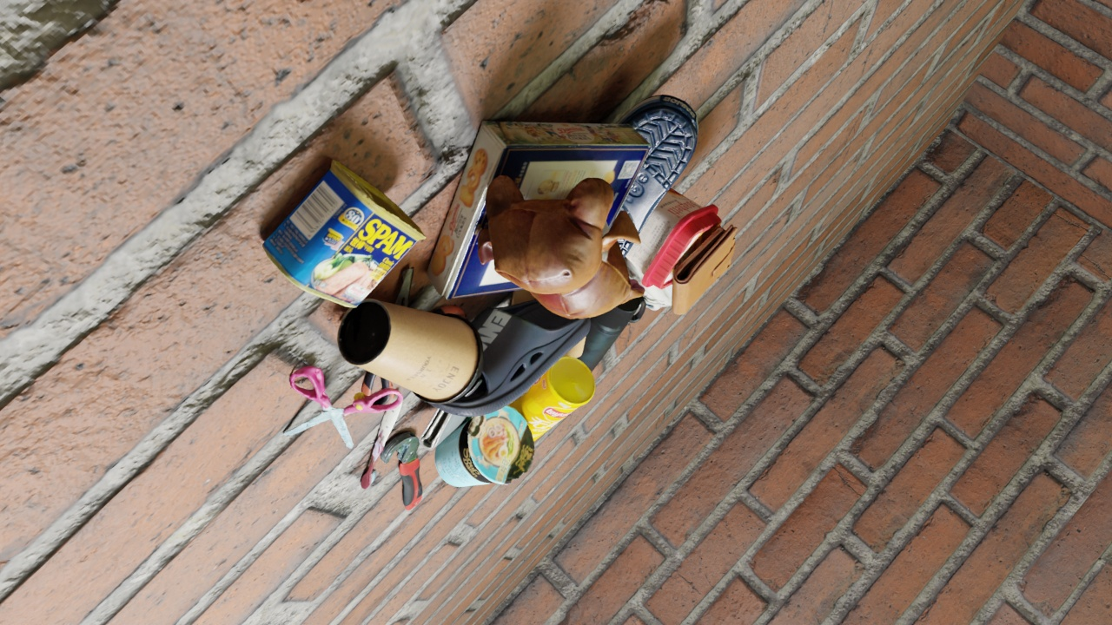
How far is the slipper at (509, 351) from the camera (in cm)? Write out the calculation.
Edge pixels: (429, 402), (590, 320)
True span across the line of sight ≈ 20.5 cm
Span in the image = √((590 - 429)² + (402 - 320)²) = 181 px
Focal length ≈ 800 px
Depth = focal length · true span / span in the image = 800 · 20.5 / 181 = 90.6 cm
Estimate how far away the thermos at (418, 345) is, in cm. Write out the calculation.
Edge pixels: (337, 337), (479, 366)
True span across the line of sight ≈ 13.7 cm
Span in the image = √((479 - 337)² + (366 - 337)²) = 145 px
Depth = focal length · true span / span in the image = 800 · 13.7 / 145 = 75.6 cm
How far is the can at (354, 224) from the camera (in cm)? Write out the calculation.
Edge pixels: (384, 193), (302, 289)
True span across the line of sight ≈ 9.6 cm
Span in the image = √((384 - 302)² + (289 - 193)²) = 126 px
Depth = focal length · true span / span in the image = 800 · 9.6 / 126 = 61.0 cm
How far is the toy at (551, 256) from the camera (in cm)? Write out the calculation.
Edge pixels: (478, 240), (640, 240)
True span across the line of sight ≈ 14.7 cm
Span in the image = 640 - 478 = 162 px
Depth = focal length · true span / span in the image = 800 · 14.7 / 162 = 72.6 cm
